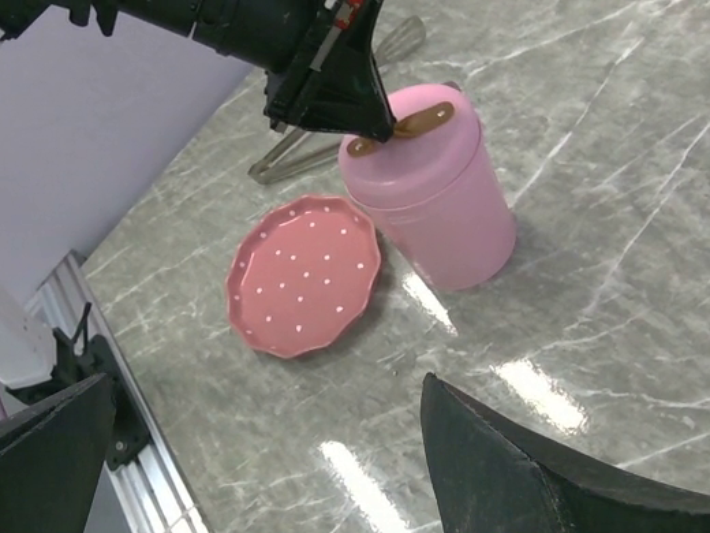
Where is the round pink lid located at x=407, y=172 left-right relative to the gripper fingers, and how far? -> About 9.2 cm to the right, I think.
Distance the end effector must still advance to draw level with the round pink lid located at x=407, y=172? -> 24.4 cm ahead.
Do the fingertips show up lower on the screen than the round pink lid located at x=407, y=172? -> Yes.
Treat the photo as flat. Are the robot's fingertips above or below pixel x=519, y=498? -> The robot's fingertips appear above pixel x=519, y=498 in the photo.
